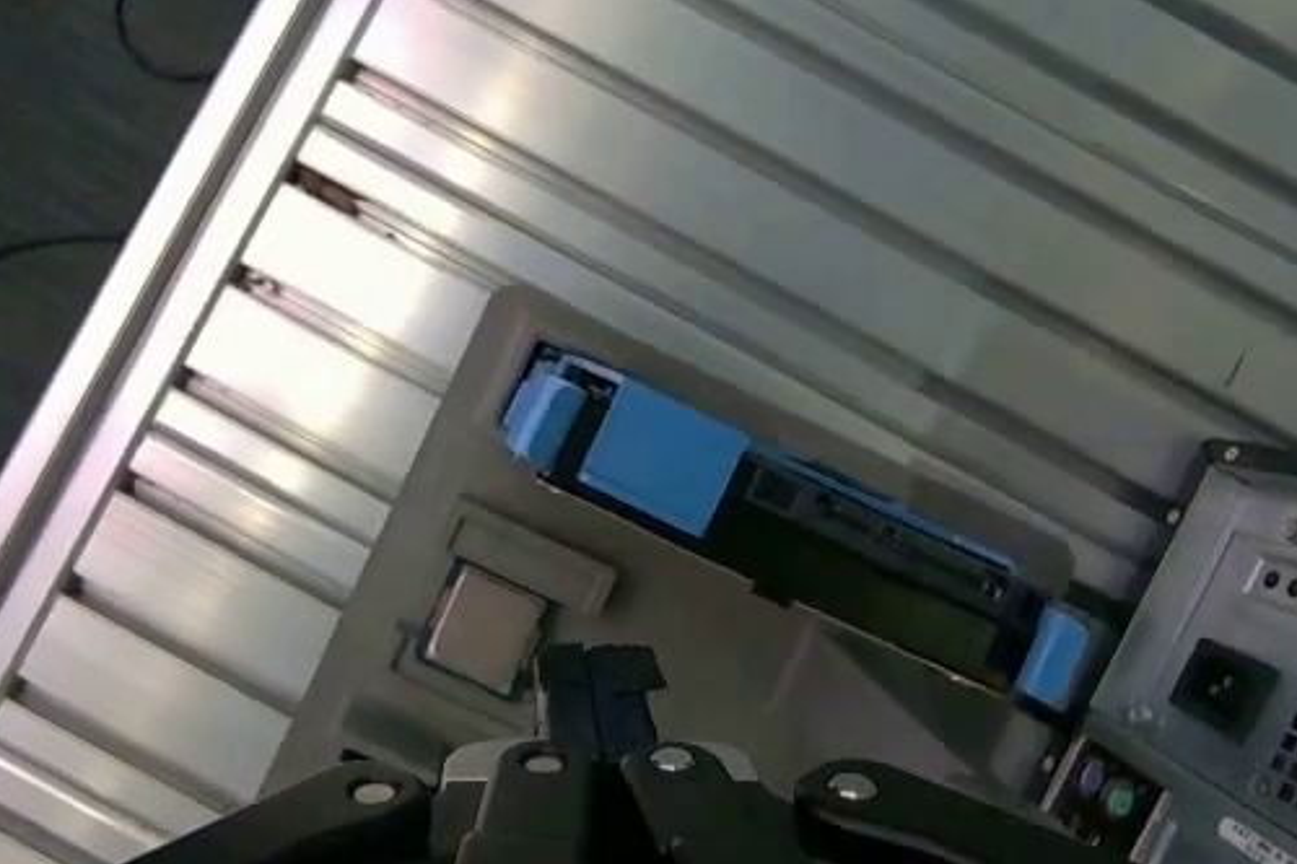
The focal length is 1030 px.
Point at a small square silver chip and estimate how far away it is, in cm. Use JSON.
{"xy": [481, 626], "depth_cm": 33.2}
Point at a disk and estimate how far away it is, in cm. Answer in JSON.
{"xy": [789, 504], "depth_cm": 19.7}
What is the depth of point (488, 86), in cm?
35.7
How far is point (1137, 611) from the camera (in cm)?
34.3
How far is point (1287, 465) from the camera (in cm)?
31.2
